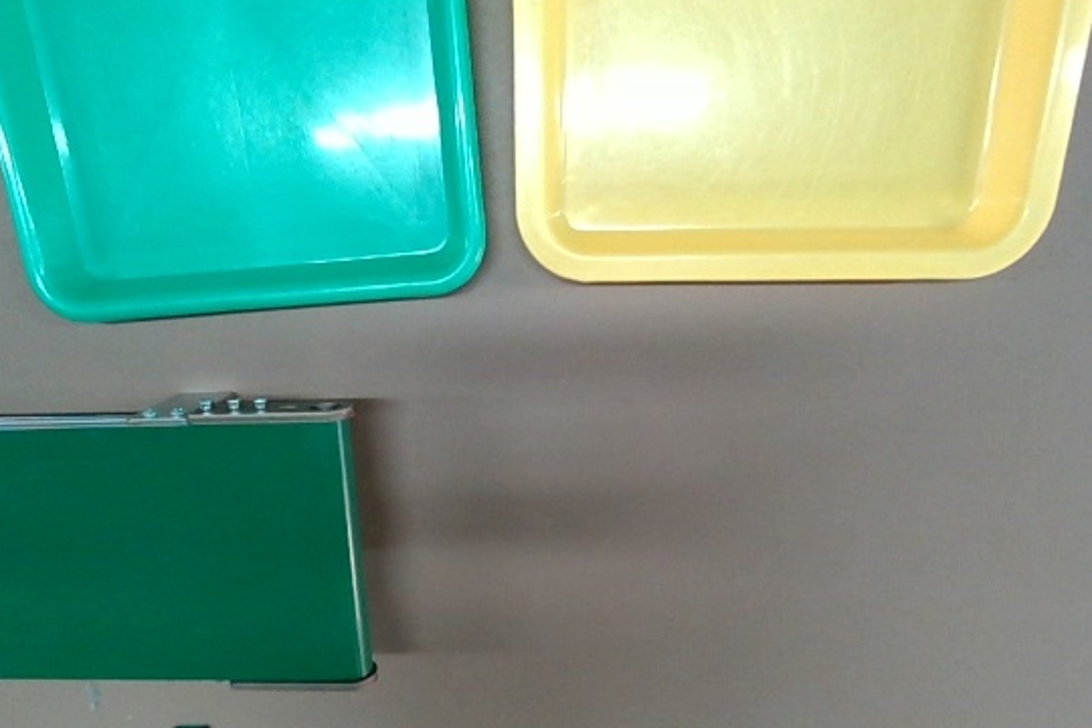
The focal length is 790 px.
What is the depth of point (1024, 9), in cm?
37.4
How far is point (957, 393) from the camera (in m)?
0.437
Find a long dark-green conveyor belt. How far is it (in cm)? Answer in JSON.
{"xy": [92, 542], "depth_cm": 42.0}
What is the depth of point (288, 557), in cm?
41.9
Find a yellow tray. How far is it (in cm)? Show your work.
Location: (781, 118)
Endpoints: (514, 130), (1070, 130)
Span in pixels = 1070 - 514 = 556 px
Real span ≈ 26.9 cm
Depth = focal length × real span / span in pixels = 790 × 26.9 / 556 = 38.2 cm
